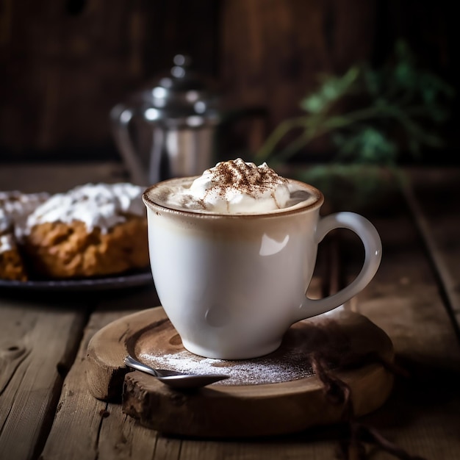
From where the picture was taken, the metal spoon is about 0.57 m away.
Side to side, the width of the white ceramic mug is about 0.12 m.
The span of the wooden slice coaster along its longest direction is 0.16 m.
